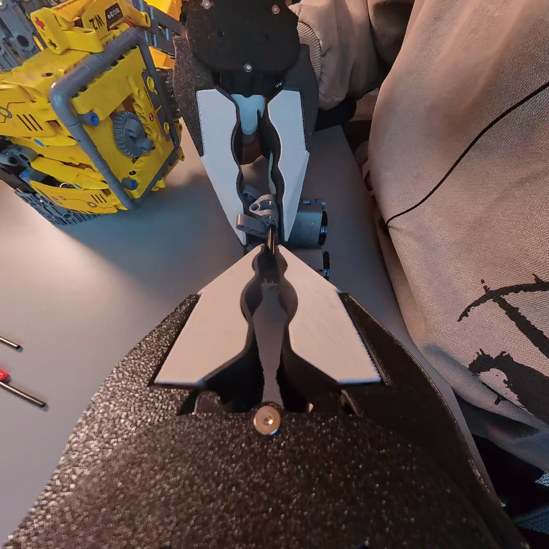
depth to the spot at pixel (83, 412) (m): 0.151
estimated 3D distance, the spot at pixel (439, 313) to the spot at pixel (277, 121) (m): 0.174
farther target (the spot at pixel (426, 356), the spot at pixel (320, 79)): spot at pixel (320, 79)
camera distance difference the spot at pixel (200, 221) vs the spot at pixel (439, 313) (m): 0.068
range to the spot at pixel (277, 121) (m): 0.155
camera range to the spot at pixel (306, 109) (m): 0.158
